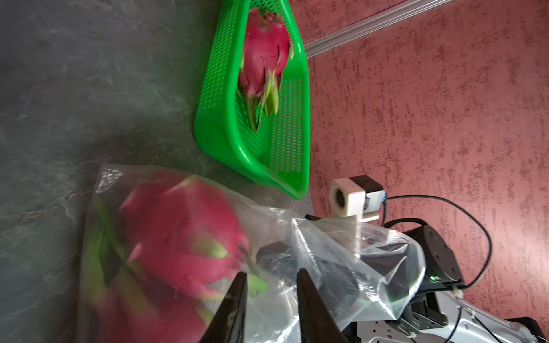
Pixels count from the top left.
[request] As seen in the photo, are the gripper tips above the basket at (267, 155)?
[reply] no
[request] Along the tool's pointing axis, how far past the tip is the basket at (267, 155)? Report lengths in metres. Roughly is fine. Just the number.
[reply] 0.34
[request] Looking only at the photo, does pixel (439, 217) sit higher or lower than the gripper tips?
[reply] higher
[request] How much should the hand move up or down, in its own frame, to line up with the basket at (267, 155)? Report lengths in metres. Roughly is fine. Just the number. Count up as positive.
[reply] -0.08
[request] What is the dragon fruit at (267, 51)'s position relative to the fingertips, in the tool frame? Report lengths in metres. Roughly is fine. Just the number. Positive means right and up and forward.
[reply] [-0.01, +0.11, +0.30]
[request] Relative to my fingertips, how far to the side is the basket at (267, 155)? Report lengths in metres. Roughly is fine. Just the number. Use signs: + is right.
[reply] -0.01
